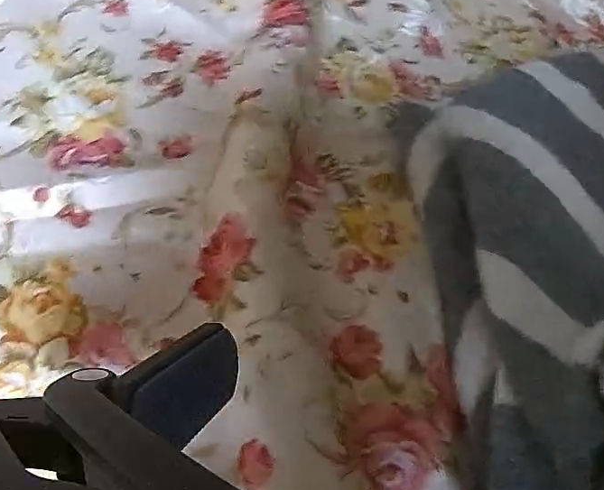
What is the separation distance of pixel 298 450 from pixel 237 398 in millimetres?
19

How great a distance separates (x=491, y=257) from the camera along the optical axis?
7.10 inches

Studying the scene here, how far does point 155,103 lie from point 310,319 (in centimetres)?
9.3

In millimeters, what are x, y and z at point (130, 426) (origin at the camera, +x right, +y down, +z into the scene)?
(-24, 25, 88)

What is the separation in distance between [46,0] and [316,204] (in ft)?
0.423

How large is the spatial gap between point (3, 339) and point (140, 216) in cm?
5.3

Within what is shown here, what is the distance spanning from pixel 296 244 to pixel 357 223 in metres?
0.024

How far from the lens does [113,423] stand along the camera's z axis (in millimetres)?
89

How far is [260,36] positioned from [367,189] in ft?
0.209

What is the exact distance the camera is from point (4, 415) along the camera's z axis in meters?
0.094

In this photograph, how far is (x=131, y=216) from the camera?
188 mm

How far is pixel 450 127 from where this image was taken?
21.3 cm

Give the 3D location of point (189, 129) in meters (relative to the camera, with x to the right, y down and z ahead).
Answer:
(-0.037, -0.036, 0.212)

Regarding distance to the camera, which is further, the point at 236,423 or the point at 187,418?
the point at 236,423

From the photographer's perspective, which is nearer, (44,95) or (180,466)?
(180,466)

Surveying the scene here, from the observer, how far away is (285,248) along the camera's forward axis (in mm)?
178

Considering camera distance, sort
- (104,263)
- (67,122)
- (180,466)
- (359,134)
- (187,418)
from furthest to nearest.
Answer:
(359,134) → (67,122) → (104,263) → (187,418) → (180,466)

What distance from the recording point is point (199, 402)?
12.4 centimetres

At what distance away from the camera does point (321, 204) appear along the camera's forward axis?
206 millimetres

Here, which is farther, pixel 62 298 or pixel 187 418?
pixel 62 298

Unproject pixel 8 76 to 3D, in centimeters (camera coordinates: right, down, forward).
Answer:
(-10.0, -5.2, 20.5)

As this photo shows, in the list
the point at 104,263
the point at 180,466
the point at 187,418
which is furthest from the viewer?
the point at 104,263

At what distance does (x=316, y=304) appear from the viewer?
0.179 meters
